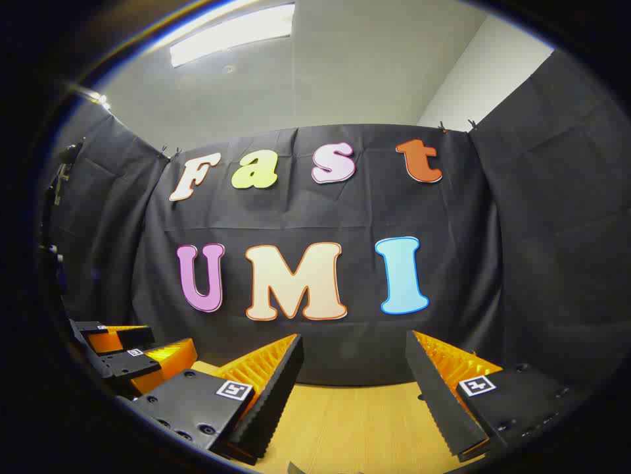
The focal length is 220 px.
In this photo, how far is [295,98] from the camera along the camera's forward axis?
168.6 centimetres

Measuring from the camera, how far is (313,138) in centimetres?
94.7

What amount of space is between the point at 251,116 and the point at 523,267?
8.700 ft

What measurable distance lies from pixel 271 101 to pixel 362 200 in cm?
179.5

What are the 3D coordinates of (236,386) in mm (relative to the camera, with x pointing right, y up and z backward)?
(-42, -77, -70)

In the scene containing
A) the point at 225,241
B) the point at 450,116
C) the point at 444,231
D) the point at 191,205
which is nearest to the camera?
the point at 444,231

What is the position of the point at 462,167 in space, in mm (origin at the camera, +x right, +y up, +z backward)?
(686, 394, -784)

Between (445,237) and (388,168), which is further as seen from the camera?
(388,168)

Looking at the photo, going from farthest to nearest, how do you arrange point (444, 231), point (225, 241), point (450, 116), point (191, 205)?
point (450, 116) > point (191, 205) > point (225, 241) > point (444, 231)

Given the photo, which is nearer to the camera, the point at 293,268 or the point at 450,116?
the point at 293,268

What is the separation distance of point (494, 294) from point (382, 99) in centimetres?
213.5

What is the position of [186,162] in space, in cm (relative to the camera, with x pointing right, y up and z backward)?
(-79.4, 49.4, -102.5)

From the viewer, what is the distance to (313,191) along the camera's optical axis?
0.854 m

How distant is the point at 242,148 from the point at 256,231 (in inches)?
21.95

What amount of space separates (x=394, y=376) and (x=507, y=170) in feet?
3.580

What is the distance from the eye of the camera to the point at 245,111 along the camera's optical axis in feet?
5.945

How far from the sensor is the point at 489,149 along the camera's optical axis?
695mm

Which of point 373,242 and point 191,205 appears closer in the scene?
point 373,242

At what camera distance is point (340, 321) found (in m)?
0.658

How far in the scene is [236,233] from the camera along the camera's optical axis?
31.71 inches

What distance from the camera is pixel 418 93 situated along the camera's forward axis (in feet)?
4.774

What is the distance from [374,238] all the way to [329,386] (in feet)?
2.218

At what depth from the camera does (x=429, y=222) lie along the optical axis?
0.733 metres
